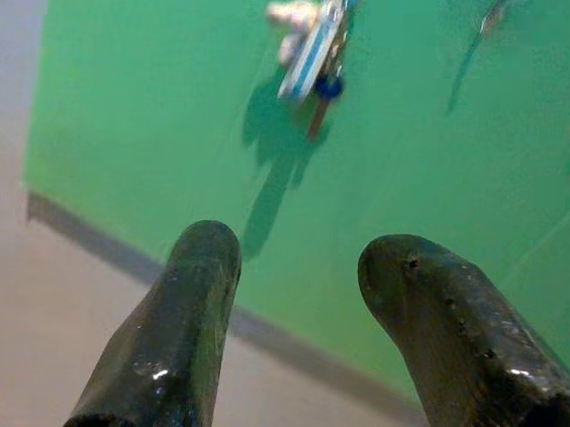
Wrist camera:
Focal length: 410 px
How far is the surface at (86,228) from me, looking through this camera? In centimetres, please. 38.4 centimetres
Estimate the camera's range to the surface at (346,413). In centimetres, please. 44.1 centimetres
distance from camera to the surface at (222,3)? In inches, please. 10.3 inches
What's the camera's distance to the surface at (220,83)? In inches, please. 11.2 inches
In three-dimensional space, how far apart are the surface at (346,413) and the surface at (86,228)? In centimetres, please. 33.0 centimetres
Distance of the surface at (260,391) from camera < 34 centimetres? no
